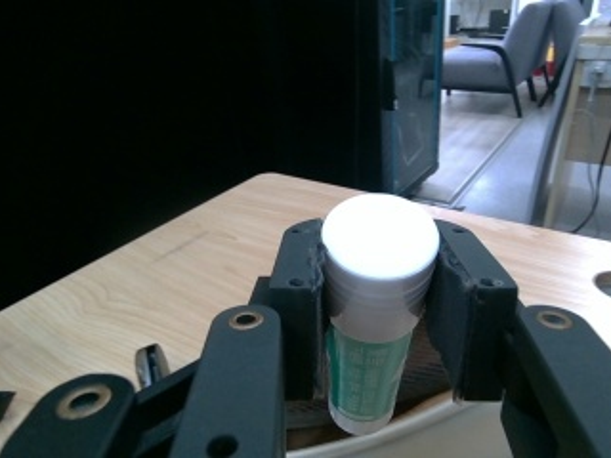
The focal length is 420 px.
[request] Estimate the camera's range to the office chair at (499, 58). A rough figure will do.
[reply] 271 centimetres
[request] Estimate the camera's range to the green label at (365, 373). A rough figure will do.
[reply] 12 centimetres
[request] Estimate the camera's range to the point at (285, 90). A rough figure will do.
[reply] 146 centimetres
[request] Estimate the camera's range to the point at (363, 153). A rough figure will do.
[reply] 153 centimetres
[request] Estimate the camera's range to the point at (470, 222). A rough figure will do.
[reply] 52 centimetres
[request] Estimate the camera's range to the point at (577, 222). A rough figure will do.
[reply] 158 centimetres
